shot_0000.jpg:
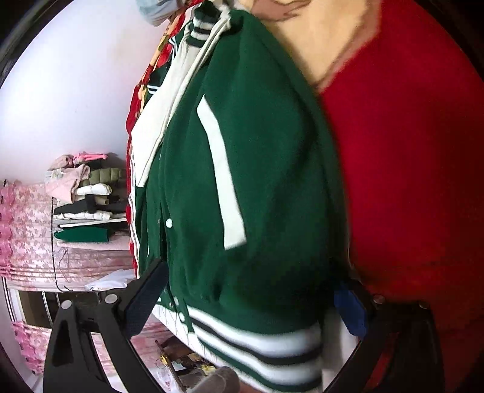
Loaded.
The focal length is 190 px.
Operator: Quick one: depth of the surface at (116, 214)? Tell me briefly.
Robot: It's roughly 149.3 cm from the lens.
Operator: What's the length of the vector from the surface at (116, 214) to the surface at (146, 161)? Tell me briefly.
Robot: Roughly 146.8 cm.
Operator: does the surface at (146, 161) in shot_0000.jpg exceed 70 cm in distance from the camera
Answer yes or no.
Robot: no
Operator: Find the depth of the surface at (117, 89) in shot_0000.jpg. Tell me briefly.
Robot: Roughly 96.3 cm.
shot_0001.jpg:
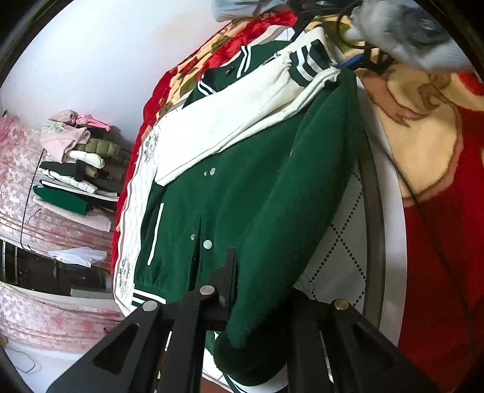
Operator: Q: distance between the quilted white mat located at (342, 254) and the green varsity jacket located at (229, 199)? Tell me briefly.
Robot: They're about 17.2 cm apart.
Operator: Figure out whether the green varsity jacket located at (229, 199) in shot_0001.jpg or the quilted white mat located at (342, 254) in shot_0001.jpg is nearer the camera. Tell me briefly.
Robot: It looks like the quilted white mat is nearer.
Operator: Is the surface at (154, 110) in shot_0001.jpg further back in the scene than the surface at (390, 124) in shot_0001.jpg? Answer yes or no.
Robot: yes
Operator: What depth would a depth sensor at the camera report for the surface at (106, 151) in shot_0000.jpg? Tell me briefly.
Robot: Depth: 153.3 cm.
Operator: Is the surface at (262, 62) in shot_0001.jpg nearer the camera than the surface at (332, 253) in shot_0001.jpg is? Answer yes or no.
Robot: no
